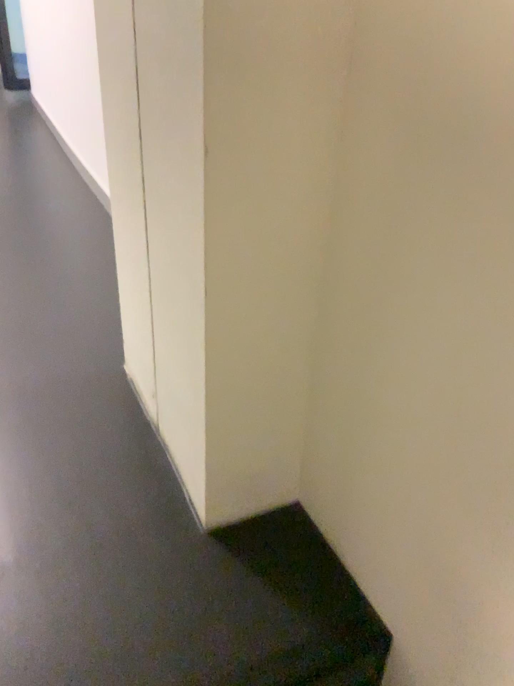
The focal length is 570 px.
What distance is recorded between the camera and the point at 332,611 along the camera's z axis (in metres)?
0.90

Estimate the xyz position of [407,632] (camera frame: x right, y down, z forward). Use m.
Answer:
(0.21, 0.42, 0.82)

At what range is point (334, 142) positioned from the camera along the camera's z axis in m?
0.75

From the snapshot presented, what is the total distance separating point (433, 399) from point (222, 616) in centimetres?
49

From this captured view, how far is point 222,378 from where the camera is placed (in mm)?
843

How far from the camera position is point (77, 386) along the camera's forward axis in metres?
1.38

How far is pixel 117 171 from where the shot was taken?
103cm

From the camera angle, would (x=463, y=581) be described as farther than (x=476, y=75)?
Yes

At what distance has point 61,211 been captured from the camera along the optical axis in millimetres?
2475

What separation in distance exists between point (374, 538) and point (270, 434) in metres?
0.23

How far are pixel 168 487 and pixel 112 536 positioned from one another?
14 cm

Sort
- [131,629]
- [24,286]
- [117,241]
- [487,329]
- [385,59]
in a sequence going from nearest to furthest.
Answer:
[487,329] → [385,59] → [131,629] → [117,241] → [24,286]

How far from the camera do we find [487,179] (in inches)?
21.4

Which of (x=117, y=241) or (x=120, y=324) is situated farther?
(x=120, y=324)

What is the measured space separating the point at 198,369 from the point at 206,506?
0.26 m

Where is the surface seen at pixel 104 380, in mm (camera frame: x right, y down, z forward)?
(-369, 109, 1400)

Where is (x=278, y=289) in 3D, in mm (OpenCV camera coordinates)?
(32, -66, 823)

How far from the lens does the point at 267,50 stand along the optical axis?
25.7 inches

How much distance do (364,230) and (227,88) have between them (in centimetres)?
24

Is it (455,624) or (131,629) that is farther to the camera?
(131,629)

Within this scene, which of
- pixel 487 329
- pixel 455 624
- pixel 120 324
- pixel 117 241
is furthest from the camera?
pixel 120 324

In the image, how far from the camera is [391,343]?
2.39 ft

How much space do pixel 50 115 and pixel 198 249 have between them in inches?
135
